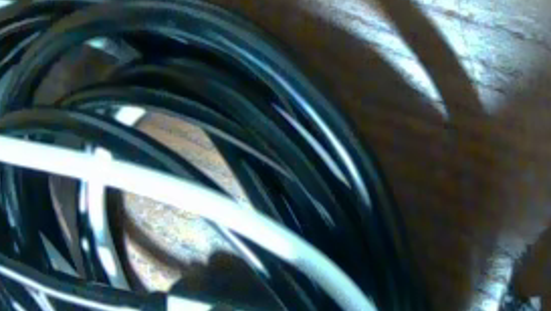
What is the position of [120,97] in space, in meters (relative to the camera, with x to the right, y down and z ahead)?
(-0.024, -0.009, 0.108)

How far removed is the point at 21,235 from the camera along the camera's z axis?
13.0 cm

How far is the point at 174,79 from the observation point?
105mm

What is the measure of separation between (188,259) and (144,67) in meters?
0.037

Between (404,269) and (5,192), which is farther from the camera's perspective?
(5,192)

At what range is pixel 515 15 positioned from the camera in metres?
0.079

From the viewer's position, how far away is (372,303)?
0.095m

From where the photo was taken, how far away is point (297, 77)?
0.308 ft

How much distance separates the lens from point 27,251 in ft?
0.429

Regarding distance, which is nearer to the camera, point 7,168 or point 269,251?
point 269,251

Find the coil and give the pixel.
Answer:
(162, 138)

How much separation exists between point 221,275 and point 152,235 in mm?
17

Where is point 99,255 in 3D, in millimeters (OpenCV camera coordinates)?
(-33, 19, 129)

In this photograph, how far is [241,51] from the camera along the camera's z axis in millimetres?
96

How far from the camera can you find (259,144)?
0.322 feet

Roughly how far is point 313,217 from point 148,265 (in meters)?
0.046
